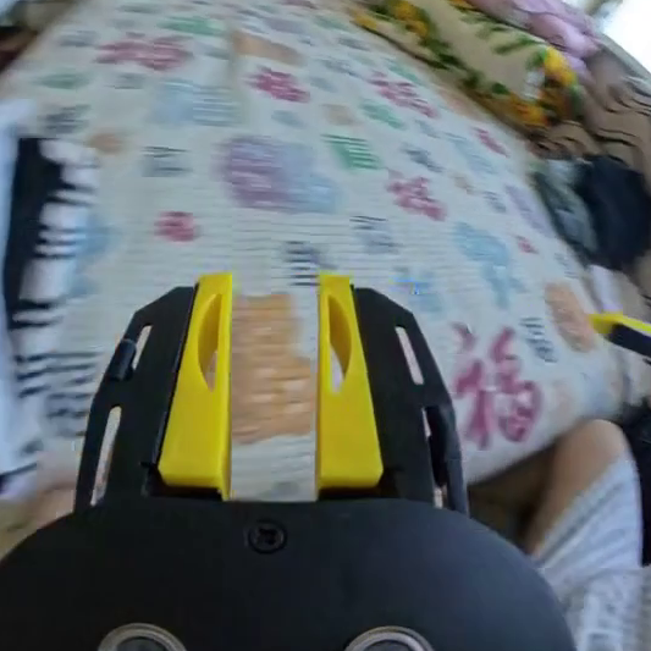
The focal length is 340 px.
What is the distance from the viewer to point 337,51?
0.844m

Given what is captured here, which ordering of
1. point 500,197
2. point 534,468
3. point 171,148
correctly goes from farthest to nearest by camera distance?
point 500,197 → point 534,468 → point 171,148

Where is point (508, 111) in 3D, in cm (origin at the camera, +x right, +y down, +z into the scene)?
(77.0, -80.5, 110.5)

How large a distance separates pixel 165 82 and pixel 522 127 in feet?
4.503

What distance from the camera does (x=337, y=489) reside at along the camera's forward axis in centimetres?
6.8

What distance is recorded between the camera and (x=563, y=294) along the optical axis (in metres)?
0.708

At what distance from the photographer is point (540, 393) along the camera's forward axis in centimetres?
53.3

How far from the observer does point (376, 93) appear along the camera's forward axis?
78.2 centimetres

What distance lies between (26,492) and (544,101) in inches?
72.99

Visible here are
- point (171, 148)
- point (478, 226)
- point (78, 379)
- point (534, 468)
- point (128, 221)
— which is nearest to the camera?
point (78, 379)

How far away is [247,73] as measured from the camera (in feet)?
1.999

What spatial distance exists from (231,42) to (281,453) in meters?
0.933

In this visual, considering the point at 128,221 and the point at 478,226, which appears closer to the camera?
the point at 128,221

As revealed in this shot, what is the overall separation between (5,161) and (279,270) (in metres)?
0.344

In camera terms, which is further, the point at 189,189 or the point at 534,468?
the point at 534,468

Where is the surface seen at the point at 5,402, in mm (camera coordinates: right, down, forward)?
(-280, 84, 221)

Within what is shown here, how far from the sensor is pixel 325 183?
0.539m

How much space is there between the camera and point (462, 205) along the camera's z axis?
675 millimetres

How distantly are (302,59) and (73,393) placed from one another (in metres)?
0.928

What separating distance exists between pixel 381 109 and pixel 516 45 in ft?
2.483

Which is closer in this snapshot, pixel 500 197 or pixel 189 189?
pixel 189 189

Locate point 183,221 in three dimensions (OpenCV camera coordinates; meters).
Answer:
(-0.184, -0.132, 0.408)

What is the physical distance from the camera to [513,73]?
0.947m
